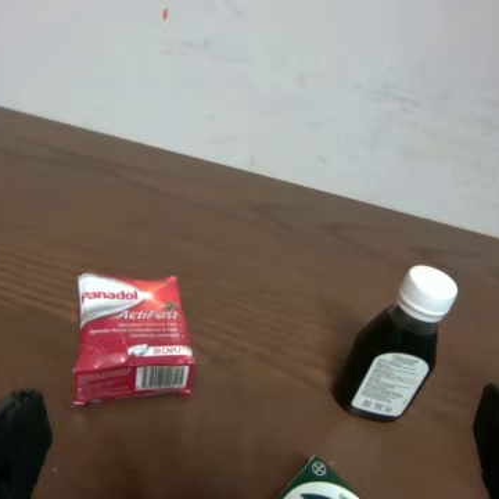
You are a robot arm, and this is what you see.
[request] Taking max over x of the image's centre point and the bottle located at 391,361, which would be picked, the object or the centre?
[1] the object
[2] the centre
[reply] [1] the object
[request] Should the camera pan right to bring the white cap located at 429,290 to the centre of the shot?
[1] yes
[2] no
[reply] [1] yes
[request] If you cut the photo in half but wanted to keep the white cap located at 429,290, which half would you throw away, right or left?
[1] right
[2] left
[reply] [2] left
